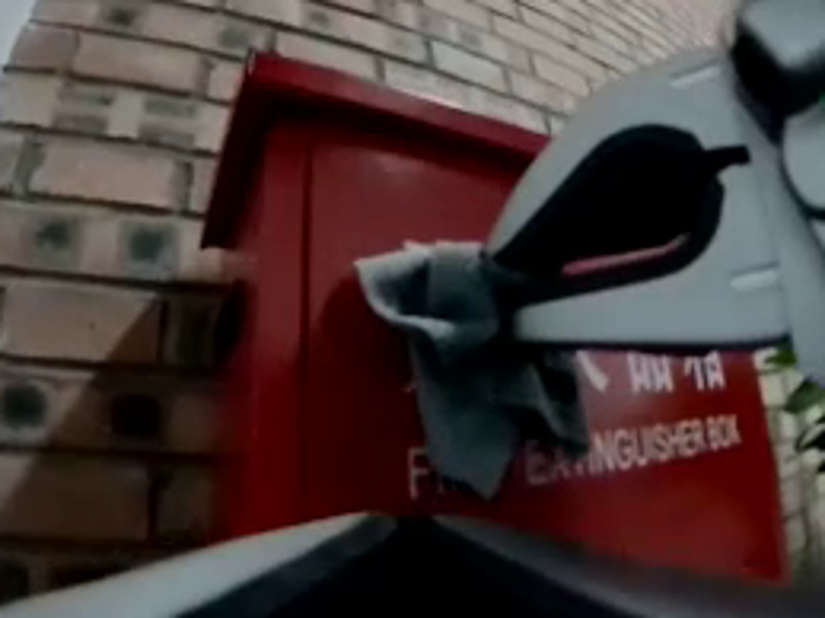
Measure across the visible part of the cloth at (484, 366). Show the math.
Actual size ≈ 7.8 cm
Opposite edges: (436, 247), (517, 448)
Size in the image = √((517 - 436)² + (448 - 247)²) = 217 px
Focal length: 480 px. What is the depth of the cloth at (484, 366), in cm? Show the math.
Distance = focal length · actual size / size in the image = 480 · 7.8 / 217 = 17.3 cm
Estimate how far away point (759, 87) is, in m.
0.091
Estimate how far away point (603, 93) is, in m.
0.149
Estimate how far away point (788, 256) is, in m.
0.095
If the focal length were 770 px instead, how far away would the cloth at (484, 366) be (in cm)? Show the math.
Distance = focal length · actual size / size in the image = 770 · 7.8 / 217 = 27.7 cm
